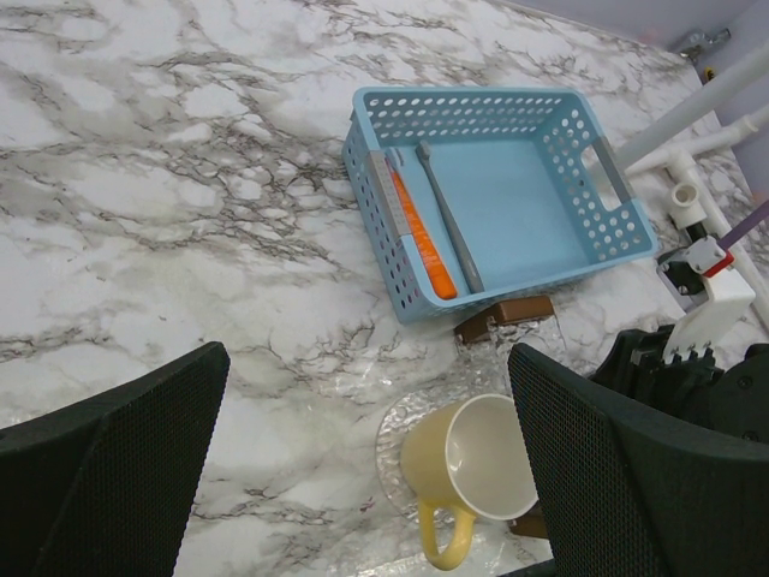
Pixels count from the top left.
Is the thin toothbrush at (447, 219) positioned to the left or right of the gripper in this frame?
right
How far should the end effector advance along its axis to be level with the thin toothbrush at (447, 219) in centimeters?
29.8 centimetres
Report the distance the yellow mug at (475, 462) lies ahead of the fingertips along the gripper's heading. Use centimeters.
6.0 centimetres
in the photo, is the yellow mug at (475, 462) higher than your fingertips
no
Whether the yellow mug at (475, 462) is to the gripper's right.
yes
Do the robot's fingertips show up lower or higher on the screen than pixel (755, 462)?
higher
